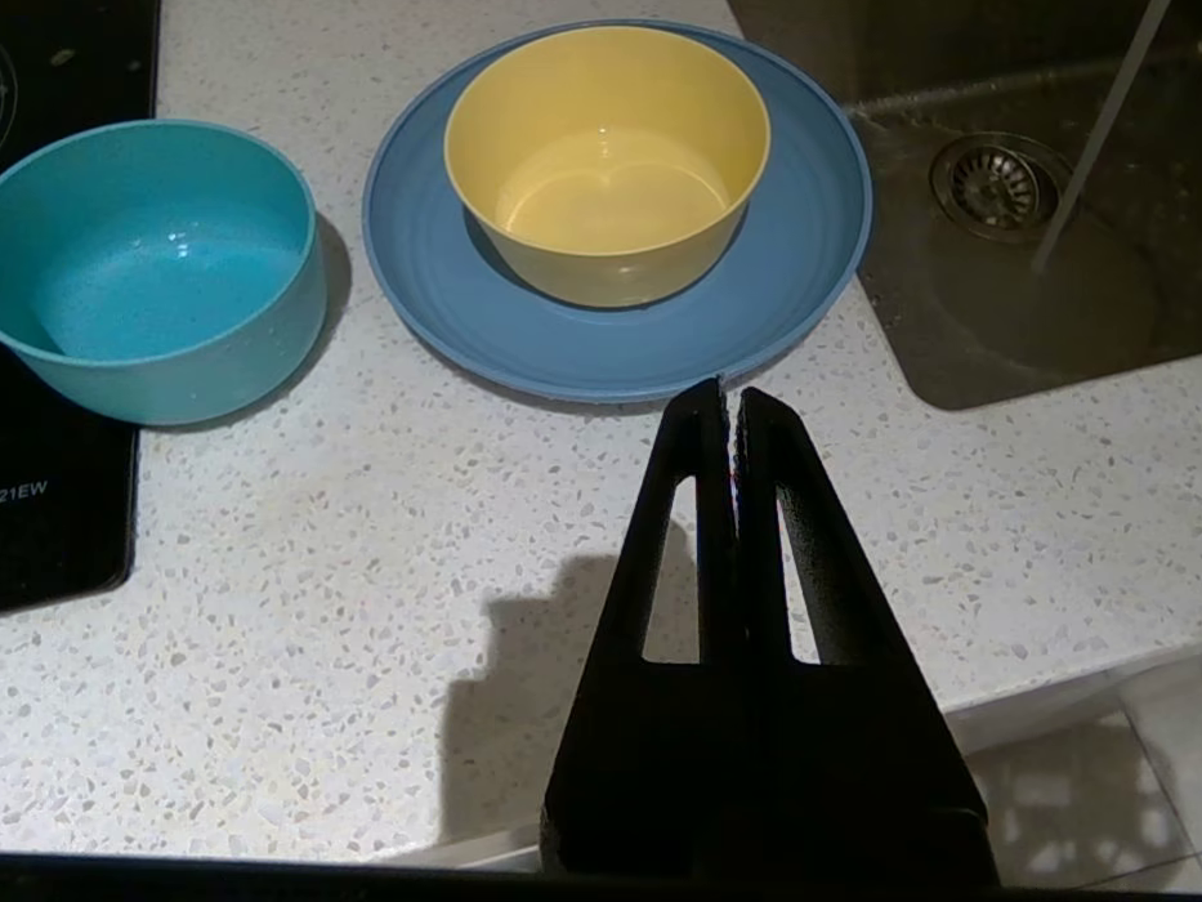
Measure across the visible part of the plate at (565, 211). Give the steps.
Real size ≈ 20.1 cm
Edge pixels: (363, 211), (870, 211)
Apparent size = 870 - 363 = 507 px
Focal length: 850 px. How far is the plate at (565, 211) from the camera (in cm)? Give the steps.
Depth = focal length × real size / apparent size = 850 × 20.1 / 507 = 33.7 cm
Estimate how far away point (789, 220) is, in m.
0.355
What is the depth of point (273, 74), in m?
0.422
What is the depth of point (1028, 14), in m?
0.664
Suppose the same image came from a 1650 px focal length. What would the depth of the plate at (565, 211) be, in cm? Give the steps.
Depth = focal length × real size / apparent size = 1650 × 20.1 / 507 = 65.4 cm
